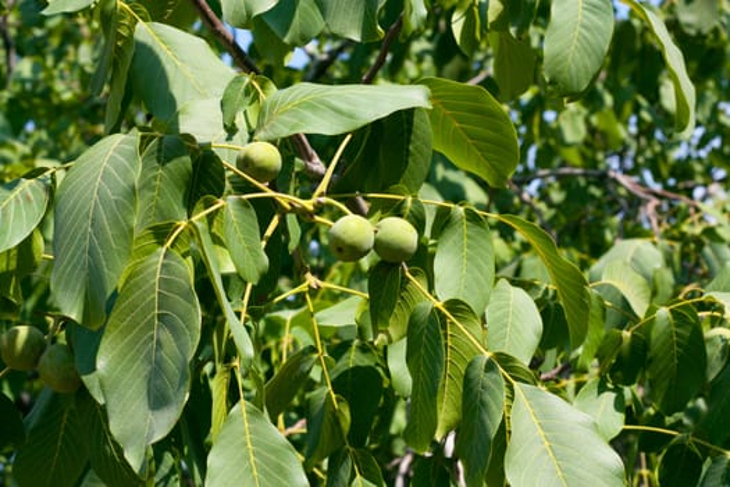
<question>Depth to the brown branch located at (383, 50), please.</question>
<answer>153.4 cm</answer>
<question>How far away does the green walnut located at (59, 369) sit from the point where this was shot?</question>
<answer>118.2 cm</answer>
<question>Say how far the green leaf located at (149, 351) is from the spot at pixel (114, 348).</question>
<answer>2.7 cm</answer>
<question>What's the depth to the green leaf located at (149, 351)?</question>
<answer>107.4 cm</answer>
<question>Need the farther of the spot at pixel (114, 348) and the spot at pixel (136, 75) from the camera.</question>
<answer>the spot at pixel (136, 75)</answer>
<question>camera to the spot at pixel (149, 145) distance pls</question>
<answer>119.7 cm</answer>
